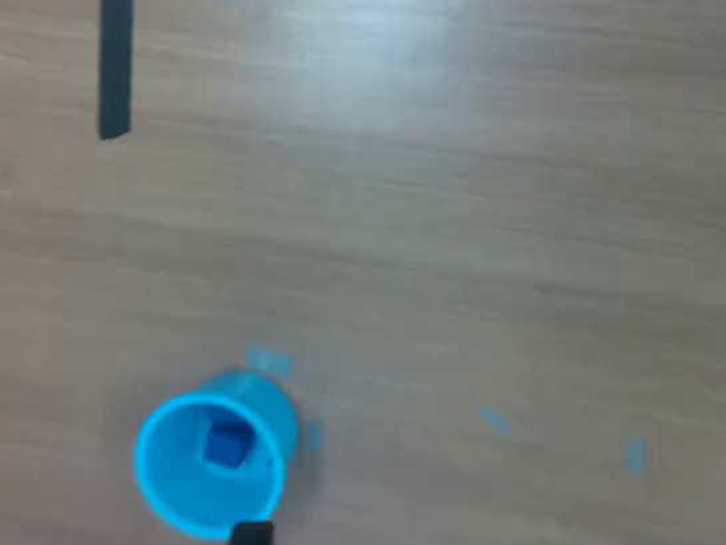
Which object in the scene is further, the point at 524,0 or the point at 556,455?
the point at 556,455

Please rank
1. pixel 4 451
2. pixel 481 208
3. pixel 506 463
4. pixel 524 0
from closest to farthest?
1. pixel 524 0
2. pixel 481 208
3. pixel 506 463
4. pixel 4 451

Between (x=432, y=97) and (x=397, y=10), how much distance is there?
57 mm

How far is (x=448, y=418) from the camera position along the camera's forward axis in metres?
0.564

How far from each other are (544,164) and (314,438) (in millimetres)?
248

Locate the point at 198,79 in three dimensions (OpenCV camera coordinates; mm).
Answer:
(-109, -127, 536)

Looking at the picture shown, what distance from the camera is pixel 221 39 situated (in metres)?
0.527

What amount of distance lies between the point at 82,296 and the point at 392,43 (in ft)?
0.935

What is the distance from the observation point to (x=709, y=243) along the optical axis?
50.8cm

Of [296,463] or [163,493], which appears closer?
[163,493]

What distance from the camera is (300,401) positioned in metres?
0.580

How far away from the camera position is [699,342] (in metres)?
0.524

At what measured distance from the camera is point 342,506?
23.39 inches

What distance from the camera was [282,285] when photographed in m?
0.561

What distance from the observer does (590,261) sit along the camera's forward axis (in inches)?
20.58

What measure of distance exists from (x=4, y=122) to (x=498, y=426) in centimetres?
40.0

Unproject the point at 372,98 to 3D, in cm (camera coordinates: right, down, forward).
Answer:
(0.6, -11.1, 52.0)

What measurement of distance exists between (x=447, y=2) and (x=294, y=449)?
321mm

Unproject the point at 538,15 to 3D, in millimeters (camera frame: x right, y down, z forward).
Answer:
(104, -154, 492)

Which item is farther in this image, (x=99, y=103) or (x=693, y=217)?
(x=99, y=103)

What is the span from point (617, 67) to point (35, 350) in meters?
0.448

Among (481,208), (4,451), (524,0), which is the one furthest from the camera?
(4,451)

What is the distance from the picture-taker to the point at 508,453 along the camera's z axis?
0.563 m
